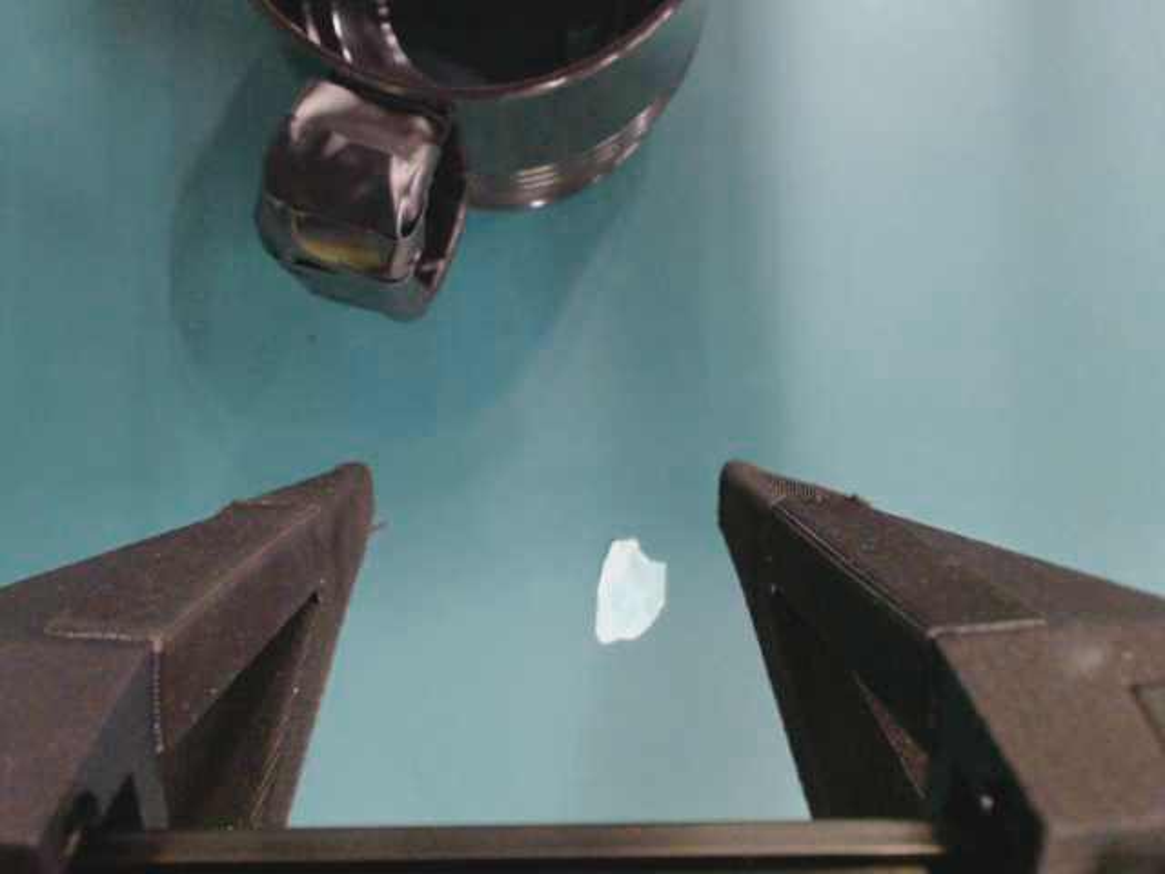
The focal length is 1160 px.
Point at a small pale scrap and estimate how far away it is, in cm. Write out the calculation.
Location: (630, 590)
Edges: (630, 538), (630, 641)
Span in pixels = 641 - 538 = 103 px
Real span ~ 1.8 cm
Depth = focal length * real span / span in pixels = 1160 * 1.8 / 103 = 20.3 cm
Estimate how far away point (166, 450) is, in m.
0.206
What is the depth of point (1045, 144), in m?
0.207
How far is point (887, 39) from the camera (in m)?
0.209
